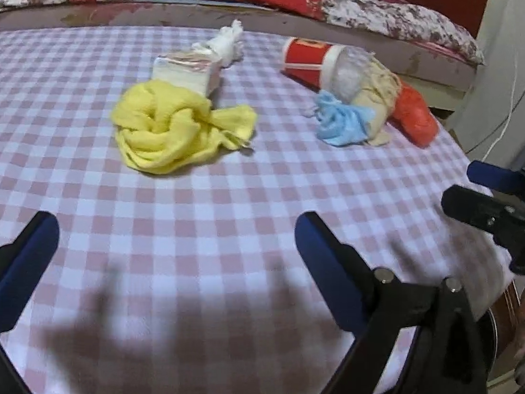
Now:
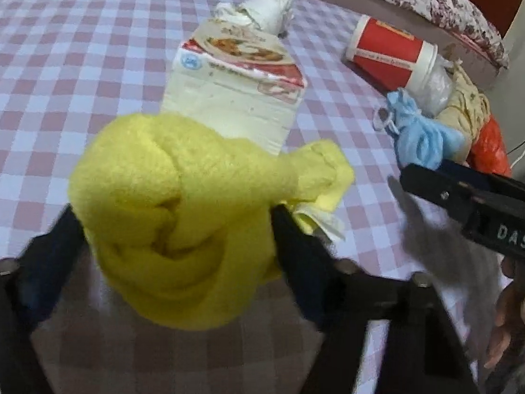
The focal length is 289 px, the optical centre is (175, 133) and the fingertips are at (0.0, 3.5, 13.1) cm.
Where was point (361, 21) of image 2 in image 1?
[287, 43]
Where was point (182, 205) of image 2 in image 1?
[154, 111]
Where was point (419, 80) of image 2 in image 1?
[328, 75]
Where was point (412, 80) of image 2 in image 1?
[322, 77]
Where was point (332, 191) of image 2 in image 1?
[242, 125]
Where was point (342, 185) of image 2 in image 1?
[248, 121]
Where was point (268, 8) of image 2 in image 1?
[223, 42]
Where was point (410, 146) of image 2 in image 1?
[323, 124]
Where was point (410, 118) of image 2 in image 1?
[329, 106]
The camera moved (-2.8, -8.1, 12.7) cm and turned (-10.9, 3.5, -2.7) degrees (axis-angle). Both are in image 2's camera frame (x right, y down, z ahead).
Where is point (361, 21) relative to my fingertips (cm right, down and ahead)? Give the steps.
Same point in image 1: (287, 43)
Lens distortion: too large to triangulate
Estimated depth ≈ 20.6 cm
Right of the camera ≈ 16.7 cm
Down from the camera ≈ -10.0 cm
Offset = (right, down, depth) - fingertips = (16.7, -10.0, 20.6) - (0.0, 3.5, 13.1) = (16.7, -13.5, 7.5) cm
Would closing now pinch that exact spot? no
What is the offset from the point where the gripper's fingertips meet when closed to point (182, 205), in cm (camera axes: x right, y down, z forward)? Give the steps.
Same point in image 1: (154, 111)
Lens distortion: small
Without the rotation = (154, 111) rotated by (10.9, -3.5, 2.7) degrees = (138, 52)
Shift in y = 52 - 205 = -153 px
Pixels from centre = 52 - 133 = -81 px
Depth = (focal length · move down - pixels from centre · move ahead) / shift = (289 · (-8.1) - (-81) · 12.7) / (-153) = (-2340.9 - (-1028.7)) / (-153) = -1312.2 / (-153) = 8.6 cm
Right of the camera = (x - centre x) · depth / focal length = (182 - 175) · 8.6 / 289 = 0.2 cm
Down from the camera = (y - centre y) · depth / focal length = (205 - 133) · 8.6 / 289 = 2.1 cm
Offset = (right, down, depth) - fingertips = (0.2, 2.1, 8.6) - (0.0, 3.5, 13.1) = (0.2, -1.4, -4.5) cm
Would closing now pinch that exact spot? no
